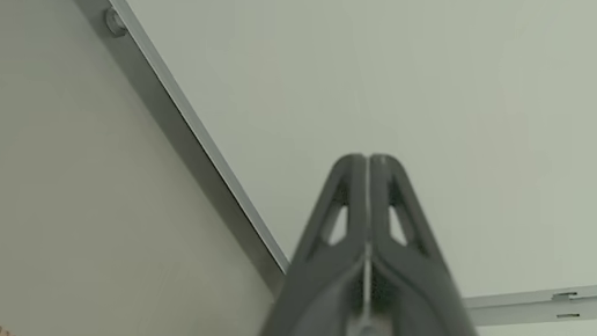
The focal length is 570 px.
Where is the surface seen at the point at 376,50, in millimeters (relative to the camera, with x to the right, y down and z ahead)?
(90, -134, 623)

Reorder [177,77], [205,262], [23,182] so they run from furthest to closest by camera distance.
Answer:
1. [205,262]
2. [177,77]
3. [23,182]

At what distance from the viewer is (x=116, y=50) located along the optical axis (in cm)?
75.3

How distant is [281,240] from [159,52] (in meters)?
0.337

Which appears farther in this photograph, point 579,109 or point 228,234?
point 228,234

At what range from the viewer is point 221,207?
0.900 metres

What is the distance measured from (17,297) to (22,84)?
0.721 feet

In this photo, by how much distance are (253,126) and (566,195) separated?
1.356ft

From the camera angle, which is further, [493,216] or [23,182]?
[493,216]

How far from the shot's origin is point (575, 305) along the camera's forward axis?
0.829m

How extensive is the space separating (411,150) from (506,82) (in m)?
0.147

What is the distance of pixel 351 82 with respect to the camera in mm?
659

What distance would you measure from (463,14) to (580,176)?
26.8 centimetres

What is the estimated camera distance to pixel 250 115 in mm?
723

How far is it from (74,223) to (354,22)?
381 mm

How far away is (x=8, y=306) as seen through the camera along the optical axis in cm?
56.0

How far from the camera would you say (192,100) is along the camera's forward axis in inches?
28.71

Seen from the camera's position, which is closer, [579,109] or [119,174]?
[579,109]

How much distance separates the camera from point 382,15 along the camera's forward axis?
59.5 centimetres

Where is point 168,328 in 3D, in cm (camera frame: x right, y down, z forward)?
(-16.3, 20.4, 74.7)

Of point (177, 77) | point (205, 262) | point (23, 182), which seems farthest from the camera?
point (205, 262)

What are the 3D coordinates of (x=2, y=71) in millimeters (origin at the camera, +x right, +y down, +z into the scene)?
(-301, -100, 596)

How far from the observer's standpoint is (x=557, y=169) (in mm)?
673
